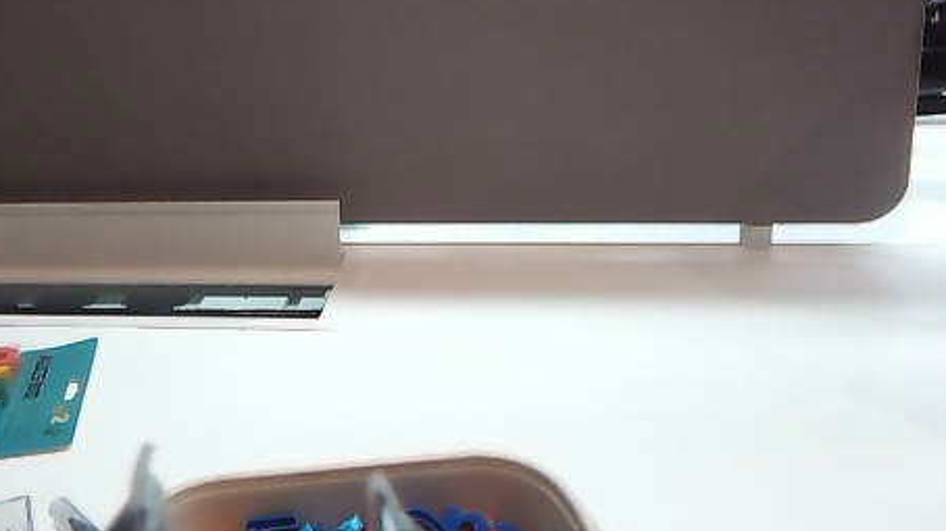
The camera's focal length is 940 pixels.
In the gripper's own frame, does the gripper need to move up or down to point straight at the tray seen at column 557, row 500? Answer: down
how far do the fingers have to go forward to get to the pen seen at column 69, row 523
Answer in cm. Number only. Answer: 18.1
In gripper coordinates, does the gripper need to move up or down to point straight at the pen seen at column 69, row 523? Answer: down
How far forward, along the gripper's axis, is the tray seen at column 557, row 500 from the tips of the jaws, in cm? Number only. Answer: 19.4
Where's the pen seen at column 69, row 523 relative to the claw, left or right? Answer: left
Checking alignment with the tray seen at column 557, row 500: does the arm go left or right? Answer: right
